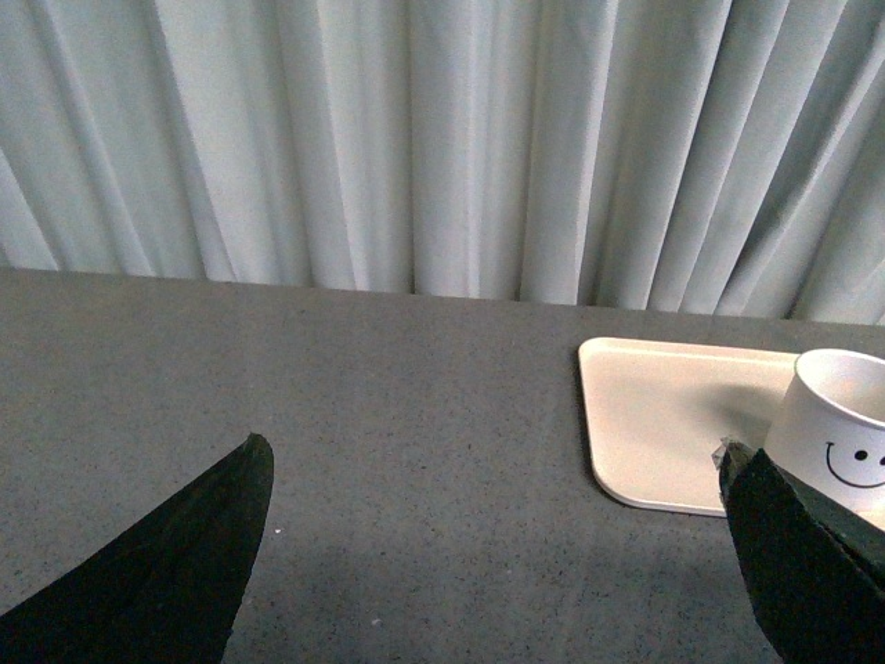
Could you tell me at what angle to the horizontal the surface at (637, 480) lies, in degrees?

1

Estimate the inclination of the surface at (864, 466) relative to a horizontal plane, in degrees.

80

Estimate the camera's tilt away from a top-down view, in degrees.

60

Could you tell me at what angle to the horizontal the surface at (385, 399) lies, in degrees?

0

